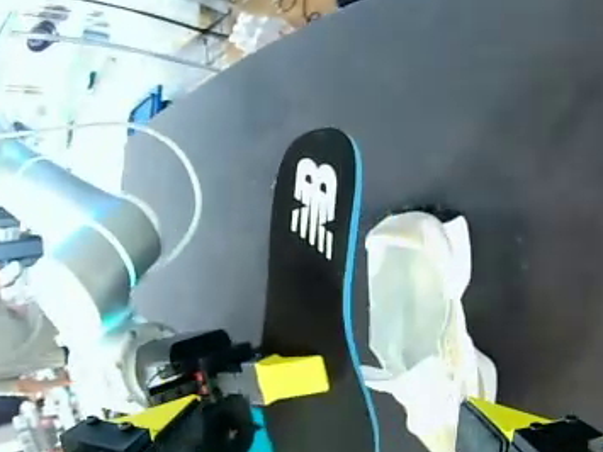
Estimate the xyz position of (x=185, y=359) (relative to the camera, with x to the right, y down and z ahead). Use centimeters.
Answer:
(-8.8, 9.7, 24.5)

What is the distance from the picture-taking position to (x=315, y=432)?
0.20 m

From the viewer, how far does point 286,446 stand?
216mm

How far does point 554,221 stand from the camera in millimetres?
302

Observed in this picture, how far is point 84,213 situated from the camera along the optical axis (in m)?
0.35

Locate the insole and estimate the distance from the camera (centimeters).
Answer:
(316, 296), 20.1 centimeters

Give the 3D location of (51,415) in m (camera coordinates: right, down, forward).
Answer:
(-2.395, 1.642, 2.400)

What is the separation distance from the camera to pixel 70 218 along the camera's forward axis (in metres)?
0.35

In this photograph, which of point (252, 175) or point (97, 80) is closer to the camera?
point (252, 175)

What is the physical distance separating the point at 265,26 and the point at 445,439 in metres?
1.59

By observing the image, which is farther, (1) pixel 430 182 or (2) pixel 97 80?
(2) pixel 97 80

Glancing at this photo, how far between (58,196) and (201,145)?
36.2 centimetres

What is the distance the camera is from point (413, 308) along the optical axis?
358 mm

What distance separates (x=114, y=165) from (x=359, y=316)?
2.87m

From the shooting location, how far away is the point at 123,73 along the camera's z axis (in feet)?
9.14

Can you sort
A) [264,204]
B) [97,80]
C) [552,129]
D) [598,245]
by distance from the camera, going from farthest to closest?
[97,80] → [264,204] → [552,129] → [598,245]

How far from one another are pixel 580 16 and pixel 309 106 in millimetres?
390

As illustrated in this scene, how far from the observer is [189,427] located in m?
0.09
